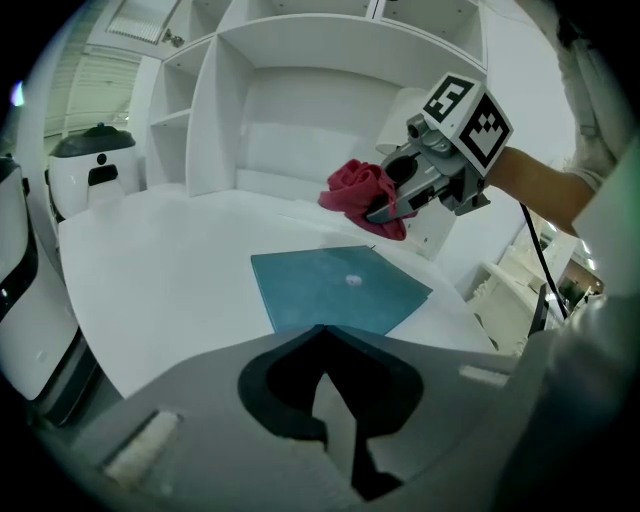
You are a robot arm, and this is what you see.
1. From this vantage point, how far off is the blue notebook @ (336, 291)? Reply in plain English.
It's roughly 15.7 cm from the lens.
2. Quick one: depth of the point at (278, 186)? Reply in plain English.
That's 51.8 cm.
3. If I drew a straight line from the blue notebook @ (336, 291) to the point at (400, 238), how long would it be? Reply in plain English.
It's about 11.4 cm.
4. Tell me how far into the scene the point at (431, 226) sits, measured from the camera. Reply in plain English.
35.6 cm, roughly.
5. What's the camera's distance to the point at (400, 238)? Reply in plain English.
About 19.0 cm from the camera.
